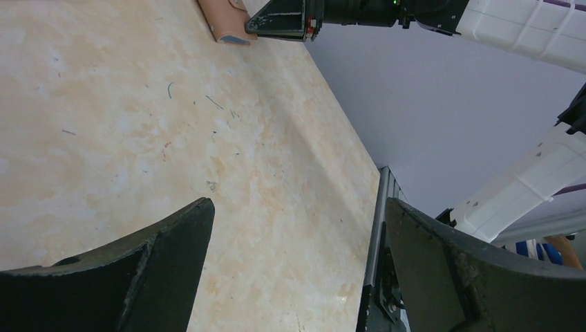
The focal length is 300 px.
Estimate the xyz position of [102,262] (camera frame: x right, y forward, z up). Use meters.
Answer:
(-0.046, 0.070, -0.023)

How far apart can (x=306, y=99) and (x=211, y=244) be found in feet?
1.14

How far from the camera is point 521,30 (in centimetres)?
34.1

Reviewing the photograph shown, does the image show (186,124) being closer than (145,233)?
No

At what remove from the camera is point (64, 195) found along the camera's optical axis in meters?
0.18

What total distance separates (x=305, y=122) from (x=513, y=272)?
17.38 inches

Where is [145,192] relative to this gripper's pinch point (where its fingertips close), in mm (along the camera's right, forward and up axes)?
(-115, 75, -1)

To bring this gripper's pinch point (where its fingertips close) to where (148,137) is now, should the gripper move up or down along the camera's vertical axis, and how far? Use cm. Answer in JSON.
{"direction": "up", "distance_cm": 4.3}

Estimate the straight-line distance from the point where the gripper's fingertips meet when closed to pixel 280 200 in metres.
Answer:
0.21

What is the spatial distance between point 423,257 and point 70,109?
0.23m

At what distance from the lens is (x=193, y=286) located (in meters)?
0.12

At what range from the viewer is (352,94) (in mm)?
720

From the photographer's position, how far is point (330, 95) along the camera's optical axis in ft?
2.11

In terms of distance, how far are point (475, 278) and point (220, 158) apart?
0.863 feet

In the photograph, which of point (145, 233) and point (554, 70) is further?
point (554, 70)

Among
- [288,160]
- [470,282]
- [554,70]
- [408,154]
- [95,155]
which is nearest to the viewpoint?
[470,282]

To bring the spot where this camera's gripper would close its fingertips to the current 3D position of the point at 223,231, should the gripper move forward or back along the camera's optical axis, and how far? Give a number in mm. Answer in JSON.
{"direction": "forward", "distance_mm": 121}

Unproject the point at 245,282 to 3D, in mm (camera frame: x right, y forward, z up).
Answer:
(-47, 269, -105)

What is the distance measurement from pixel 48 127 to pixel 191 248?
0.15m

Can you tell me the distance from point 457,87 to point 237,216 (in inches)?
23.00

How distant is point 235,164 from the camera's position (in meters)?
0.32

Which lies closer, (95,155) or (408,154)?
(95,155)

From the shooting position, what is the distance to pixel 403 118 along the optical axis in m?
0.71

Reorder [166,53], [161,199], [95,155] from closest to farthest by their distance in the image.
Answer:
[95,155] < [161,199] < [166,53]

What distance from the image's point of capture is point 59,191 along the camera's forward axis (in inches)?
7.07

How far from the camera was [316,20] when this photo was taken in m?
0.38

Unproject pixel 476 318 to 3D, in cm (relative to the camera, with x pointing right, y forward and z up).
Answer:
(4.3, 7.2, -3.7)
